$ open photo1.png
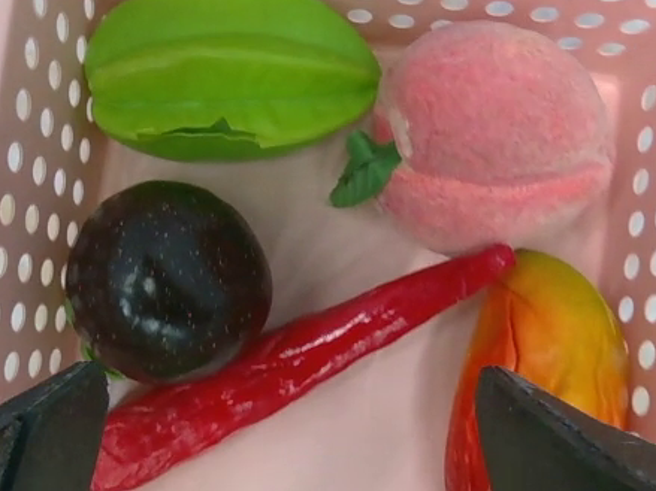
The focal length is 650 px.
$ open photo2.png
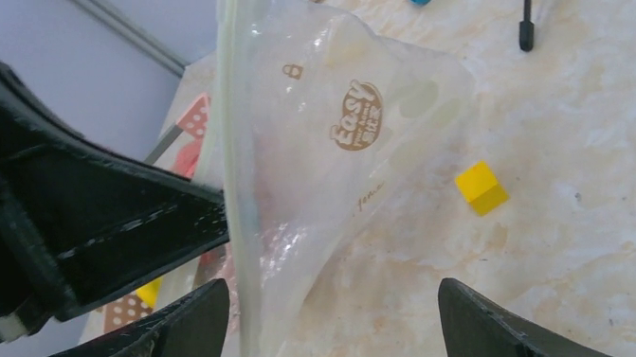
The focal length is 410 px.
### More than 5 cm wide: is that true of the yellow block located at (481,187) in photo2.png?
No

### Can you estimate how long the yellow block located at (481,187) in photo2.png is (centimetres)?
3 cm

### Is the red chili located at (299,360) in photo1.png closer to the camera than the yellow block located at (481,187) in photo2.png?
Yes

